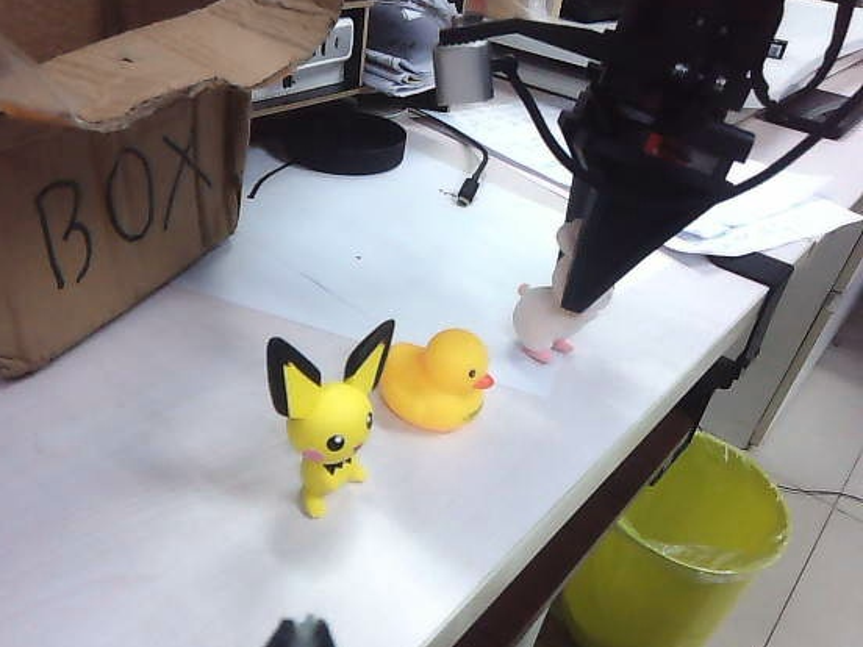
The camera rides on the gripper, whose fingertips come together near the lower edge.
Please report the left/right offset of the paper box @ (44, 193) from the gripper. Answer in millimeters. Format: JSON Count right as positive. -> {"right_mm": -124}
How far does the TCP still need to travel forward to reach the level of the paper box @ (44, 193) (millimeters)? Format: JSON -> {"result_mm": 212}
